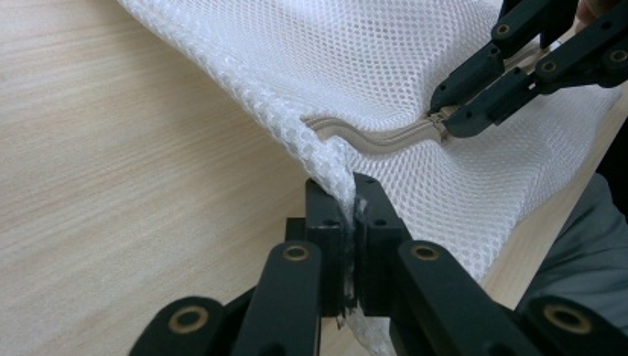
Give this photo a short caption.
Grippers handling a zippered mesh bag
Less than 10 inches between the lens and point (522, 197)? Reply YES or NO.
YES
Quick one: depth of the point seen at (371, 139)?
roughly 5.6 inches
how far the point seen at (371, 139) from point (522, 197)
roughly 3.5 inches
Report the depth value at point (434, 213).
roughly 5.6 inches
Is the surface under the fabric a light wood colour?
Yes, it is.
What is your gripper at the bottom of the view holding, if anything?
It is pinching the edge of the white mesh fabric.
